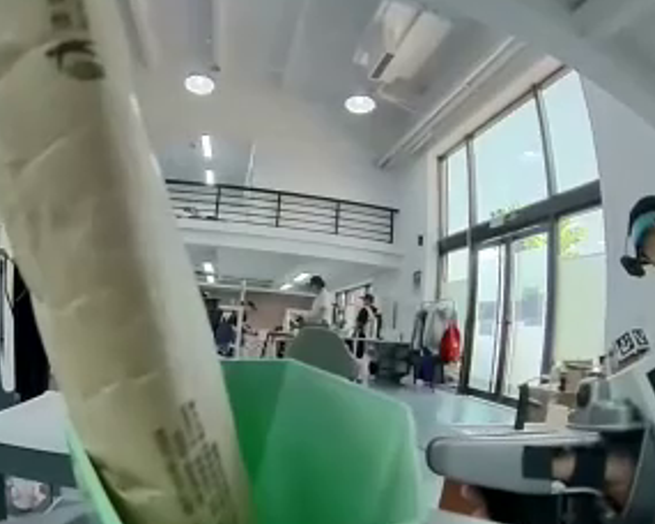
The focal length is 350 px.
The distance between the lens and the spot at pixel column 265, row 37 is 5.7 metres.
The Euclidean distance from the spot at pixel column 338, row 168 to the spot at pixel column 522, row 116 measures 3.5 metres.
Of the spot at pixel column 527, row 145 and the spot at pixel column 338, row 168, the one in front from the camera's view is the spot at pixel column 527, row 145.
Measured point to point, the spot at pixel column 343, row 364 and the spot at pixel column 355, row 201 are 5.8 metres apart.
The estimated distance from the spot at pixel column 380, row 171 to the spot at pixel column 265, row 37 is 3.4 metres.
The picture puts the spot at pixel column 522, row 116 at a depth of 5.0 metres.
